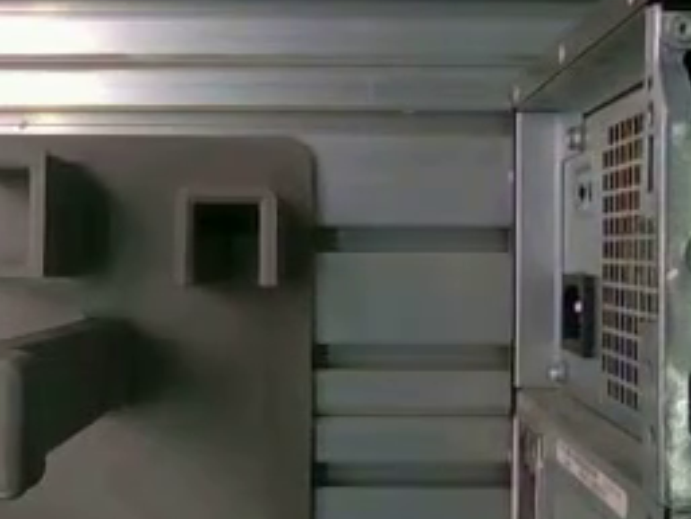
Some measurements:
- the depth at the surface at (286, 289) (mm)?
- Approximately 355 mm.
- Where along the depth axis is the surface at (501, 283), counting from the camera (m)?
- The surface at (501, 283) sits about 0.361 m away.
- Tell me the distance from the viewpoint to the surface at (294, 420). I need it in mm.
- 356 mm, roughly.
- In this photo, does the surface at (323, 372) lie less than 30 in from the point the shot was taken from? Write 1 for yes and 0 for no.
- 1
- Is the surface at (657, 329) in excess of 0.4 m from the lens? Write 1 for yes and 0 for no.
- 0
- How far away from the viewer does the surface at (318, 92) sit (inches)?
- About 14.2 in.
